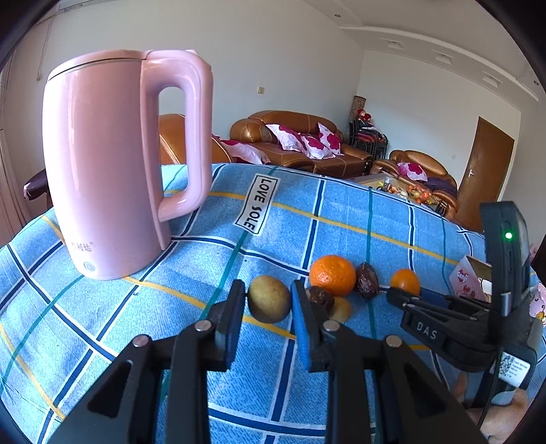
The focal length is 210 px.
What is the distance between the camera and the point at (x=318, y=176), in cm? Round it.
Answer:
~31 centimetres
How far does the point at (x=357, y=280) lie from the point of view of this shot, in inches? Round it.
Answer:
~8 inches
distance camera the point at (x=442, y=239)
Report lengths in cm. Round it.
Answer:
~26 centimetres
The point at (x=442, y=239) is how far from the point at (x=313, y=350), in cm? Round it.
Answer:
~34 centimetres
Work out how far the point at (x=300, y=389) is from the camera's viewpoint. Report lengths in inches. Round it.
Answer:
~5 inches
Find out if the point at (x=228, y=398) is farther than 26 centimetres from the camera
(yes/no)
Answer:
no
